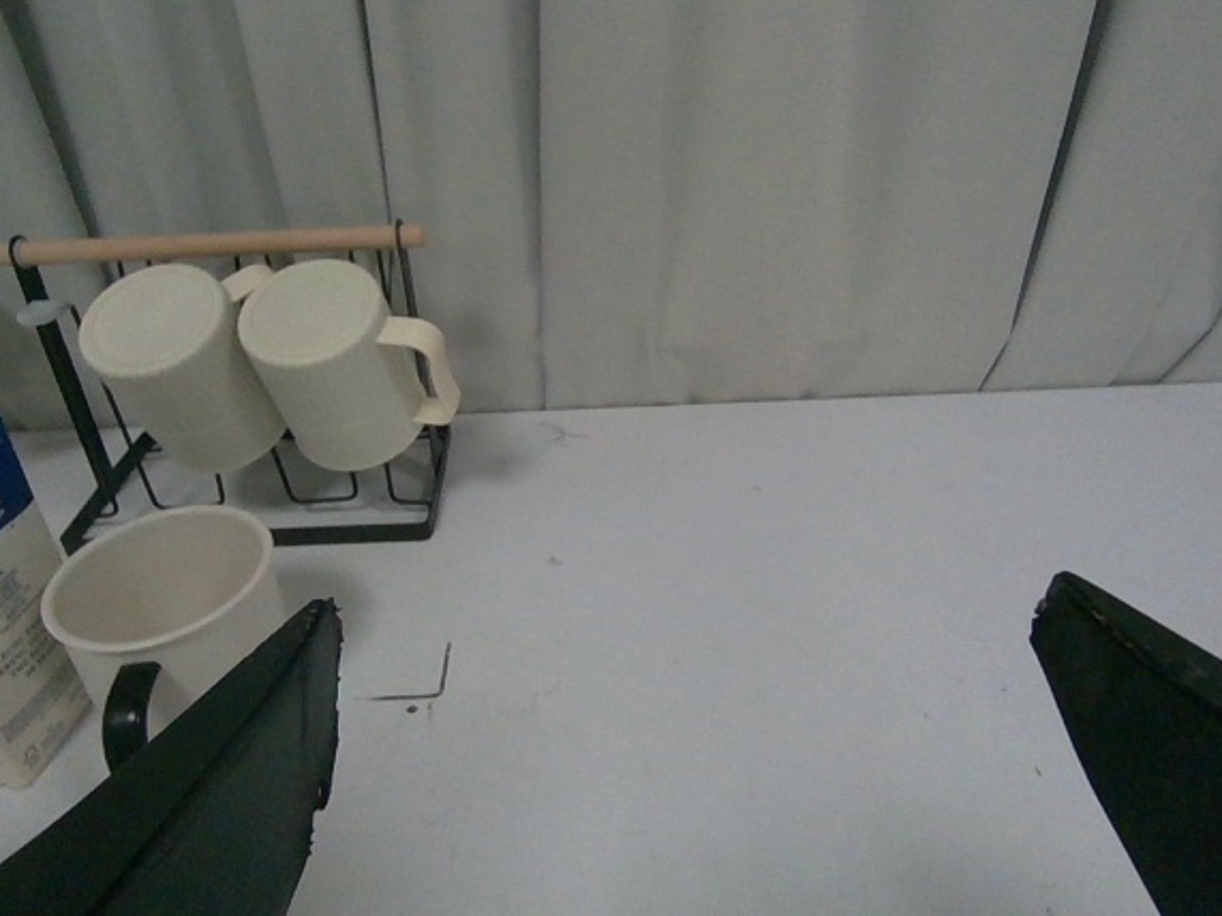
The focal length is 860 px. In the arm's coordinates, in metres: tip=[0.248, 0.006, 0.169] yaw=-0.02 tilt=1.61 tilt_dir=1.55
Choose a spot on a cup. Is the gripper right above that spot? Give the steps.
Cup: pixel (330, 354)
Going straight down, the gripper lands: below the image
Gap right in the image: about -0.138 m
Gap up in the image: about 0.308 m
Image right, in the arm's axes = (cos(yaw), sin(yaw)) = (cos(-0.02), sin(-0.02)) = (1.000, -0.020)
Image up, in the arm's axes = (-sin(yaw), cos(yaw)) = (0.020, 1.000)
Move = gap right * image right + gap up * image up = -0.138 * (1.000, -0.020) + 0.308 * (0.020, 1.000) = (-0.132, 0.311) m
New position = tip + move = (0.248, 0.006) + (-0.132, 0.311) = (0.116, 0.317) m
Distance to move = sqrt((-0.132)^2 + 0.311^2) = 0.338 m
Lined up (within 0.02 m)? 0.338 >= 0.02, so no
